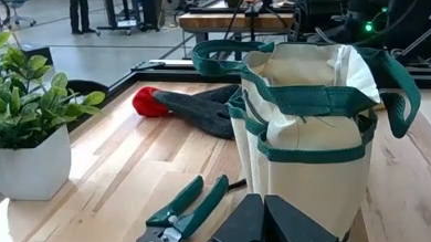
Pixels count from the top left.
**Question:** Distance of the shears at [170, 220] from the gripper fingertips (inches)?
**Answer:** 9.4 in

